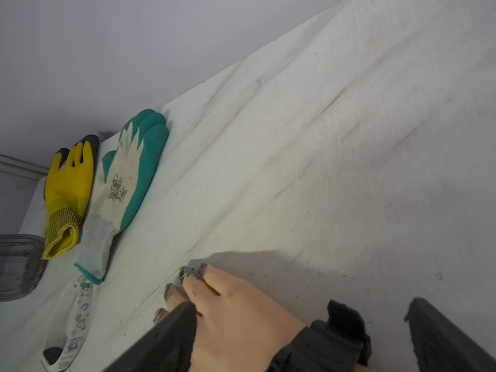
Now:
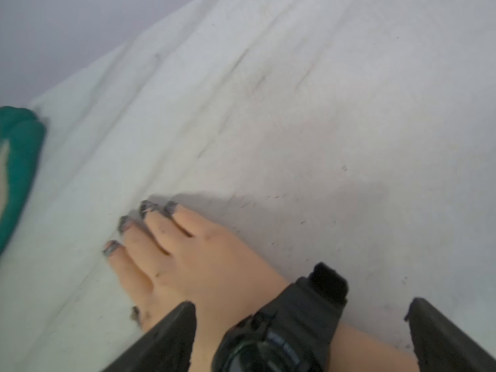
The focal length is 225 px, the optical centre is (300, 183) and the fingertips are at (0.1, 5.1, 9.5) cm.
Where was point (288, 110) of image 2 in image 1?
[379, 173]
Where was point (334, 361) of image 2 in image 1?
out of view
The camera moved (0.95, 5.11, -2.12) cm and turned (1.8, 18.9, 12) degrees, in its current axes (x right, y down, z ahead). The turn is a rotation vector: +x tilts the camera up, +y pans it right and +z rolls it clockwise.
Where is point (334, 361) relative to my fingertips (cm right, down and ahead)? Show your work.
Match in image 1: out of view, so can't triangulate
Estimated depth ≈ 10.2 cm
Right of the camera ≈ 1.6 cm
Down from the camera ≈ 7.5 cm
Offset = (right, down, depth) - fingertips = (1.6, 7.5, 10.2) - (0.1, 5.1, 9.5) = (1.5, 2.4, 0.7) cm
If I closed now, would that point be between the fingertips? no
